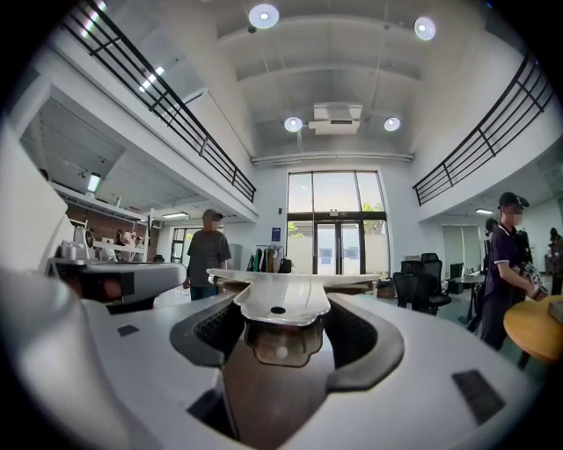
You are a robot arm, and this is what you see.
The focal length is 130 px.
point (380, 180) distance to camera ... 160 in
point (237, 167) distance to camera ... 149 in
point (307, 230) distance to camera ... 175 in
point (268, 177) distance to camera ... 190 in
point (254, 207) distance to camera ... 165 in
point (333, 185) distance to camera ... 180 in
